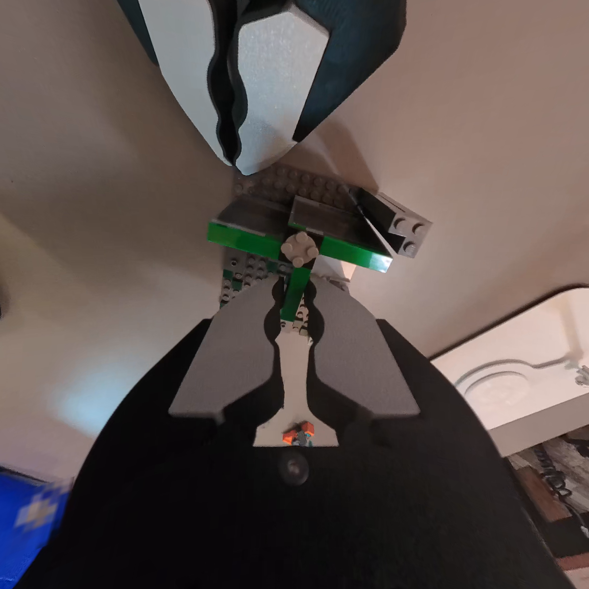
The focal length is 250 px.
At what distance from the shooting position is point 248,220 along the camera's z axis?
0.119m

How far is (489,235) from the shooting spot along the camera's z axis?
18.4 cm

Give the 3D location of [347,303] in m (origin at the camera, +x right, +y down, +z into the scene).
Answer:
(0.022, 0.004, 0.104)

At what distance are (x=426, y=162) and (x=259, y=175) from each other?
0.355 feet

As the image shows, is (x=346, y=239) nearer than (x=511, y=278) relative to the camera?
Yes

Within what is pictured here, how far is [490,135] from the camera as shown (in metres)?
0.151

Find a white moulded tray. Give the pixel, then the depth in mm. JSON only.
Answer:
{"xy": [510, 366], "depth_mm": 247}

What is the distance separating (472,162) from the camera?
0.158 metres

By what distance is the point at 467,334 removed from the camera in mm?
236

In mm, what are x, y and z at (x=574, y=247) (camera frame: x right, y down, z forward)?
(214, -36, 189)

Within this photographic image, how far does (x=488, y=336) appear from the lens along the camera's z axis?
0.233 m

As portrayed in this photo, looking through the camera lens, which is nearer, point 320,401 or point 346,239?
point 320,401

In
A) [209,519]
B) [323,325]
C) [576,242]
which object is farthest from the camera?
[576,242]

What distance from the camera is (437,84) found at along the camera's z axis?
138 mm

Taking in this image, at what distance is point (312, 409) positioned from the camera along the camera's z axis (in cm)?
7.6

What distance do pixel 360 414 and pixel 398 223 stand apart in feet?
0.239

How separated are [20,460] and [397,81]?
63.9 cm

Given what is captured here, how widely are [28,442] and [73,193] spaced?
1.289ft
